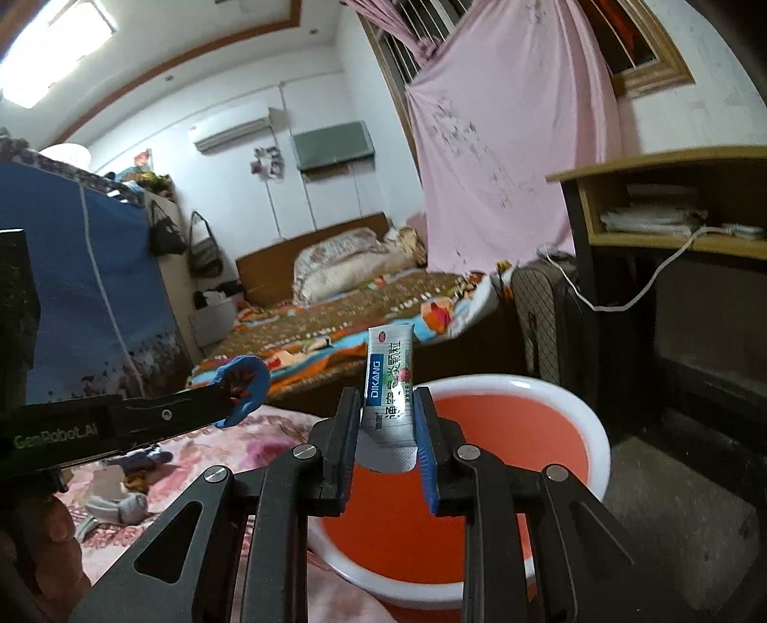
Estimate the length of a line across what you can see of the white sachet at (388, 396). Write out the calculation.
Physical span ≈ 2.0 cm
Endpoints: (364, 394), (412, 399)
Span in pixels = √((412 - 364)² + (399 - 394)²) = 48 px
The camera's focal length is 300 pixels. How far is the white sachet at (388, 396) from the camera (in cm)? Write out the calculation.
Depth = focal length · physical span / span in pixels = 300 · 2.0 / 48 = 12.5 cm
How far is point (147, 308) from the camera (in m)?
1.34
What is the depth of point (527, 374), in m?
0.80
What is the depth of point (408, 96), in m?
1.51
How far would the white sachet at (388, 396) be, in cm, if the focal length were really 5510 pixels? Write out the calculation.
Depth = focal length · physical span / span in pixels = 5510 · 2.0 / 48 = 229.6 cm
